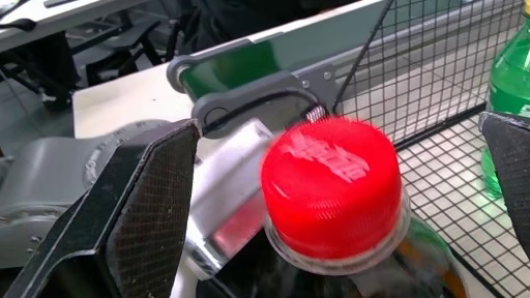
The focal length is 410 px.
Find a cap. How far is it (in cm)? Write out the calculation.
Position in the image: (331, 180)
Edge pixels: (267, 205), (399, 173)
Span in the image = sqrt((399 - 267)^2 + (205 - 173)^2) = 136 px
Physical span ≈ 2.8 cm
Depth = focal length * physical span / span in the image = 410 * 2.8 / 136 = 8.4 cm
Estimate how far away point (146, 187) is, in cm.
7.0
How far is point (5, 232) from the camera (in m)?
0.200
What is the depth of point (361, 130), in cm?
8.8
